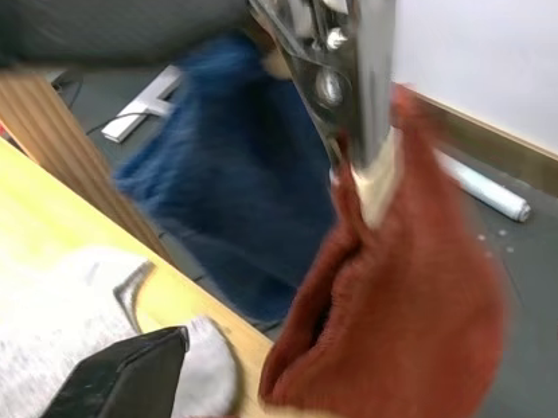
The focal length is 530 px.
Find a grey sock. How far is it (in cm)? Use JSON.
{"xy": [206, 381], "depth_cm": 29.7}
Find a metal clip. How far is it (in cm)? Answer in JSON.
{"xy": [347, 65], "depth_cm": 11.0}
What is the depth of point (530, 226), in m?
1.106
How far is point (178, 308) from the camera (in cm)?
33.0
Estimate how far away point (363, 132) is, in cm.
12.1
